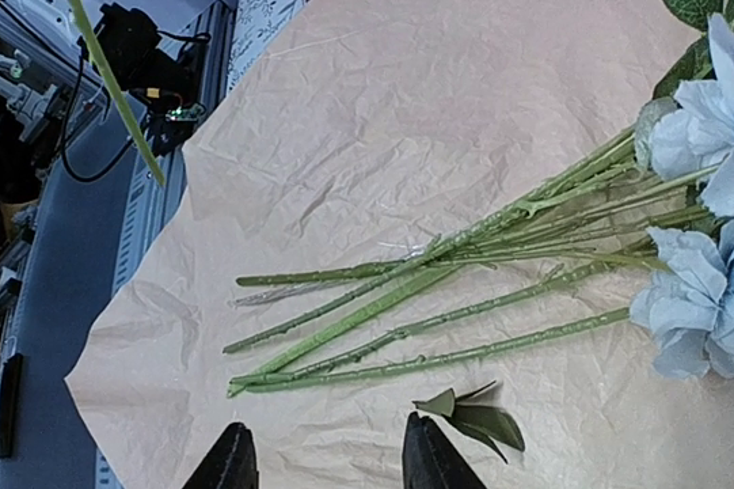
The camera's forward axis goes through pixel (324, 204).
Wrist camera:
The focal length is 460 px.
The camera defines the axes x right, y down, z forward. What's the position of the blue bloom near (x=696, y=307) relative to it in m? (0.129, 0.036, 0.122)
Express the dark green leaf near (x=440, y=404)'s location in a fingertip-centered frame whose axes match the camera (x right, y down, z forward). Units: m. (0.051, 0.037, 0.097)
